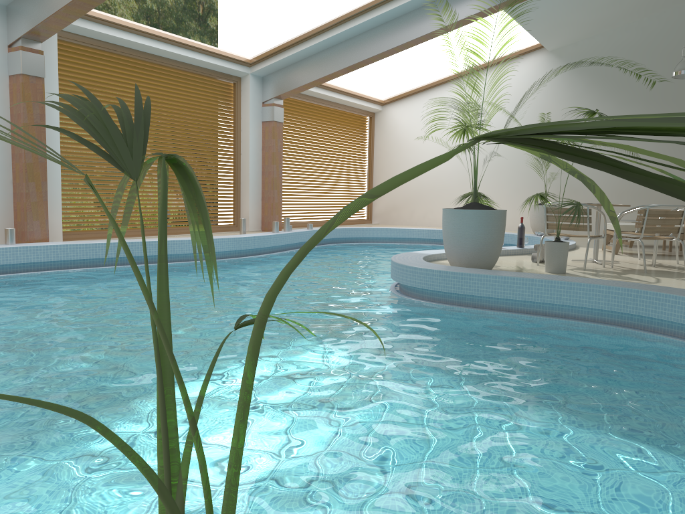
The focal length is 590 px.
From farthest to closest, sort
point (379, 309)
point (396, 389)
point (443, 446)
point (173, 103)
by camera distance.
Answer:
point (173, 103) → point (379, 309) → point (396, 389) → point (443, 446)

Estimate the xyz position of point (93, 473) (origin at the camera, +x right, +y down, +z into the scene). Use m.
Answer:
(-0.89, 0.78, 2.14)

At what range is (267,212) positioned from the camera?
11957mm

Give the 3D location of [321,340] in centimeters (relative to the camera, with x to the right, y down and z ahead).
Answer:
(-15, 59, 415)

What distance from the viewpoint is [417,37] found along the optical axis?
9.95m

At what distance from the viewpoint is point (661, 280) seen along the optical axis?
583 cm

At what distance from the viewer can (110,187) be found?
9592 mm

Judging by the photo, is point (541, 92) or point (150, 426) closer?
point (150, 426)

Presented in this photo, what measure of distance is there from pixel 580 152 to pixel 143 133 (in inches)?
10.7

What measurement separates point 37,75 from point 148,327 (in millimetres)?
4944

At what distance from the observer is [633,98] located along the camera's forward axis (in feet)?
41.7

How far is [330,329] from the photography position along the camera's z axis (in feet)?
14.8

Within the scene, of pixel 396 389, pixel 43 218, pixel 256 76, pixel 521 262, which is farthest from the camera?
pixel 256 76

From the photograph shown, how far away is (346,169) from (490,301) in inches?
415

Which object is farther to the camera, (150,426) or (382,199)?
(382,199)

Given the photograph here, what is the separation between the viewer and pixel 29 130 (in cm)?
760

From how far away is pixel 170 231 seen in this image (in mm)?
10344

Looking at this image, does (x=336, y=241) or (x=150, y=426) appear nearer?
(x=150, y=426)

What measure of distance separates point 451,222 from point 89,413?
4169 millimetres

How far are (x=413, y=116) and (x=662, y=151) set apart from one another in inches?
232

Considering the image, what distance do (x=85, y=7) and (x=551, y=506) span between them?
733 cm

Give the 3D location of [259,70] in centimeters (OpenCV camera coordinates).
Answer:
(-160, -358, 1138)

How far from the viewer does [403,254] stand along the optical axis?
276 inches
